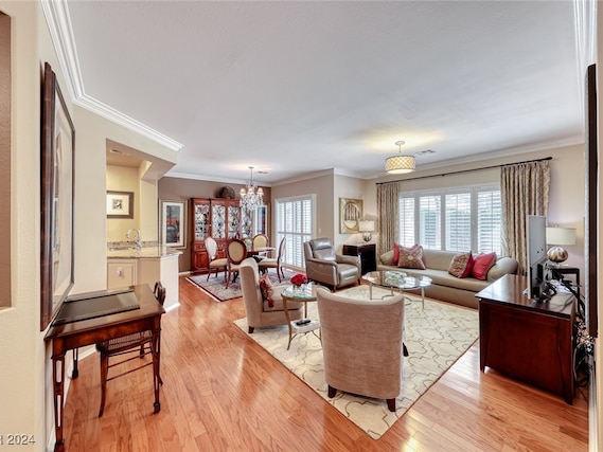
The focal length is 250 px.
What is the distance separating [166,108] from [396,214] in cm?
486

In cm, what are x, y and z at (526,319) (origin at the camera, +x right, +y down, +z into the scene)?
(187, 77, 196)

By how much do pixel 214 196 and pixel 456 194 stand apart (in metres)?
6.04

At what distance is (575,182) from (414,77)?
3574 mm

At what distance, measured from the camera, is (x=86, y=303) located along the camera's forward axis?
80.5 inches

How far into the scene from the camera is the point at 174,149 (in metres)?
4.05

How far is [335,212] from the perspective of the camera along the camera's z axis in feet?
19.6

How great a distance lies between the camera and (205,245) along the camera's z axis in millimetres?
6455

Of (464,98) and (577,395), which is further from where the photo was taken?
(464,98)

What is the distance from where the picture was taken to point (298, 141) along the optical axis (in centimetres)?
392

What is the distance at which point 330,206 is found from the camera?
6017mm

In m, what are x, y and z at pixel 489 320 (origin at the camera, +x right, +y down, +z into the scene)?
(1.72, 0.86, 2.17)

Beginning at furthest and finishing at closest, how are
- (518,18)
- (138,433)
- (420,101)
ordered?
(420,101)
(138,433)
(518,18)

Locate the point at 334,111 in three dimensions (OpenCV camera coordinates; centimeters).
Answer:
(39, -131, 282)

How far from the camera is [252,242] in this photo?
6.39 m

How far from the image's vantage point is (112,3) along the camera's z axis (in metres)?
1.48

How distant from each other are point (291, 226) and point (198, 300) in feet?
11.6

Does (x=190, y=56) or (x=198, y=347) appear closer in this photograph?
(x=190, y=56)

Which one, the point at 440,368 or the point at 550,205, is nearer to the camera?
the point at 440,368

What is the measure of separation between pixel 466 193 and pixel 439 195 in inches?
20.0

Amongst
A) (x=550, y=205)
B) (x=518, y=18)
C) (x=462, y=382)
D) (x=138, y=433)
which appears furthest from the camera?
(x=550, y=205)

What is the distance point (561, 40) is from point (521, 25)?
1.30 ft

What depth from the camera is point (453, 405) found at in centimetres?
185
